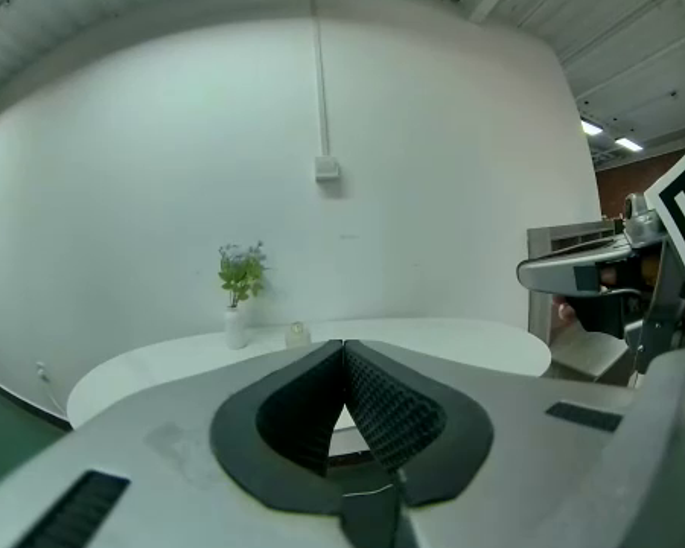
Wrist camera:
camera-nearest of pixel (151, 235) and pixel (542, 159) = pixel (151, 235)
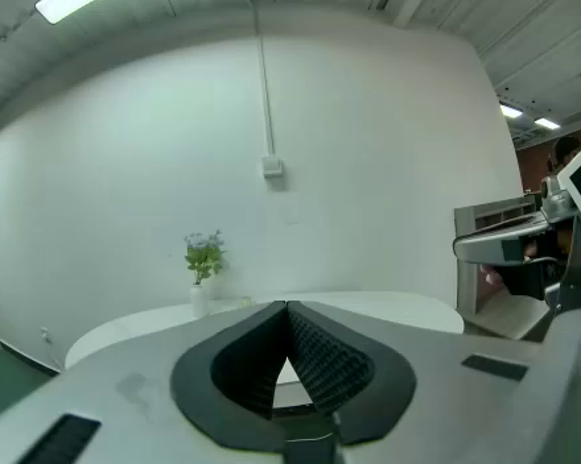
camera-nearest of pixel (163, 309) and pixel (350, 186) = pixel (163, 309)
